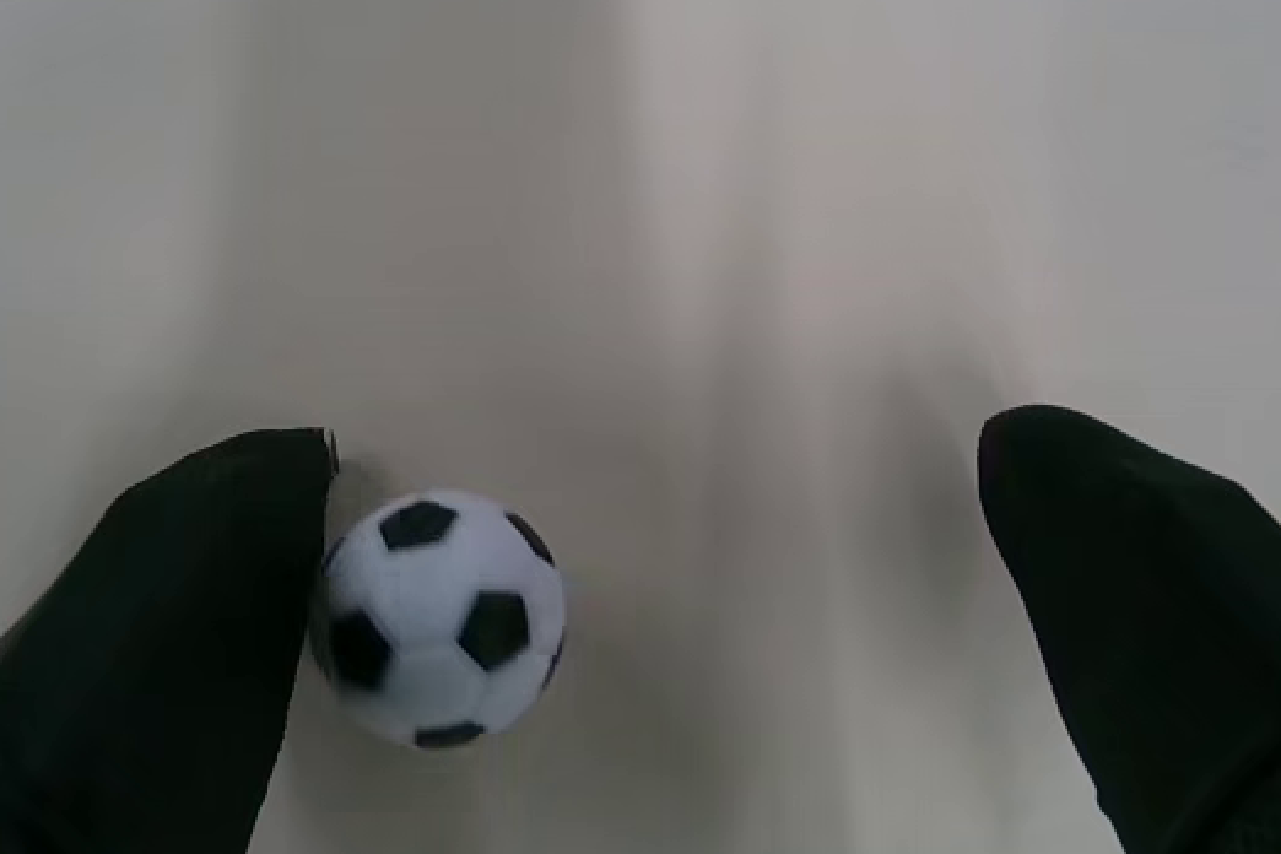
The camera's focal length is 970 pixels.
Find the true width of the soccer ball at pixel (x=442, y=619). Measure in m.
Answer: 0.023 metres
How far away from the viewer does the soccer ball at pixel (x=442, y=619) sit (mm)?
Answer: 84 millimetres
